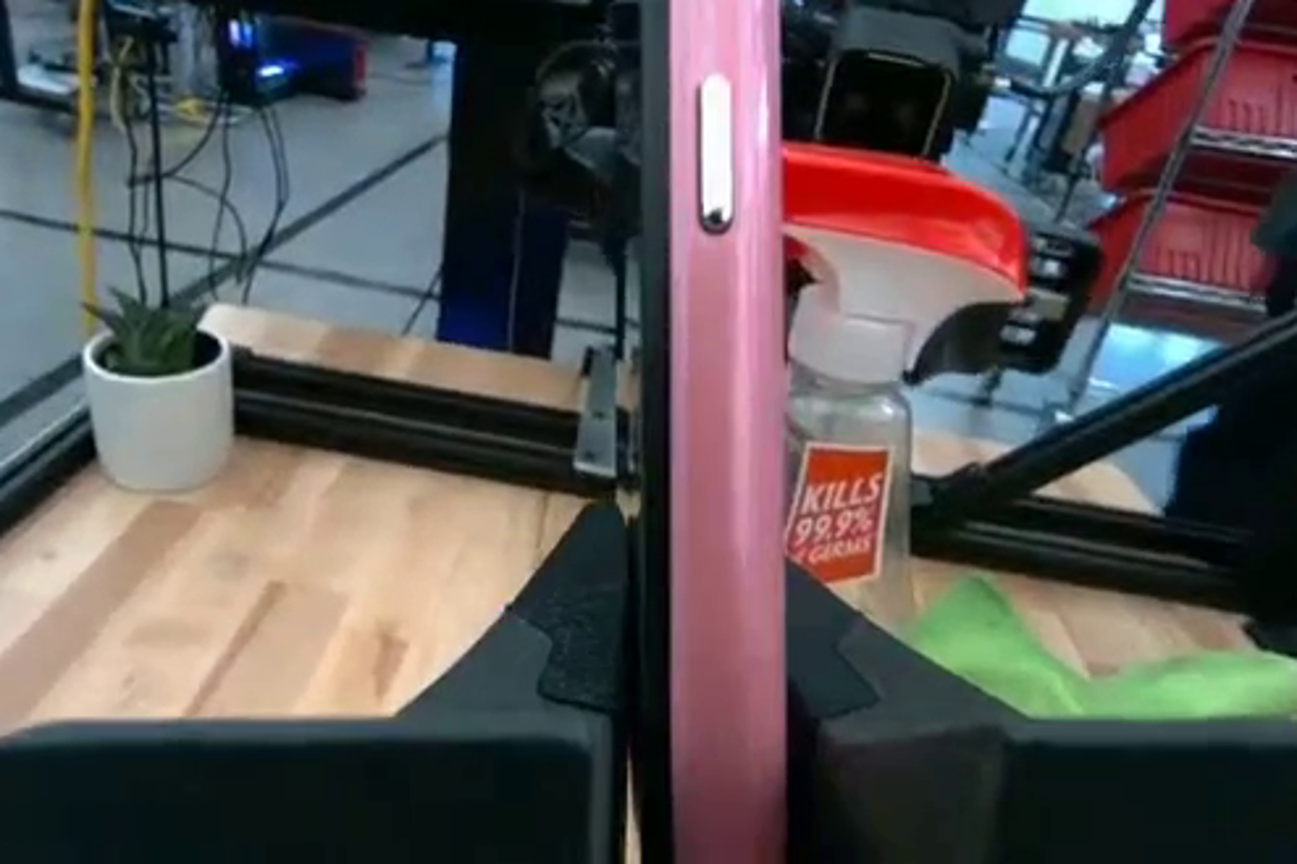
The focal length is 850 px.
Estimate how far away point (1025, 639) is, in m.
0.452
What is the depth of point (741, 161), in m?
0.057
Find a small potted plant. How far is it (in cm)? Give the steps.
Location: (153, 363)
Edges: (158, 305), (158, 489)
Span in the image = 489 - 305 = 184 px
True span: about 10.4 cm
Distance from the camera = focal length * true span / span in the image = 850 * 10.4 / 184 = 48.0 cm
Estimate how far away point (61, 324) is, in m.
2.164
